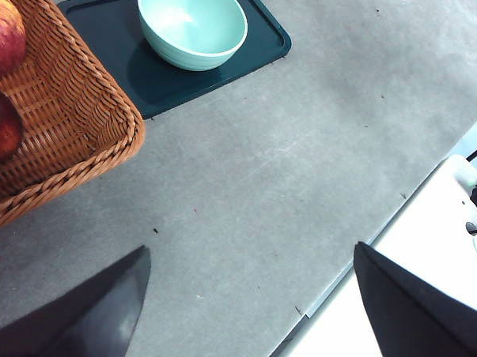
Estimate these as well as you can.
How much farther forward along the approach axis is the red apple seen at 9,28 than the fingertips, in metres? 0.208 metres.
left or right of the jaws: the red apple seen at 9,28 Left.
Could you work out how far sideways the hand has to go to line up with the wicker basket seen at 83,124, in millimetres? Left by 160 millimetres.
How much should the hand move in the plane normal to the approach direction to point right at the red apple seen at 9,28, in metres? Left by 0.199 metres; up by 0.075 metres.
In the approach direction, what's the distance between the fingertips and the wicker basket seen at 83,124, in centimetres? 22.5 centimetres.
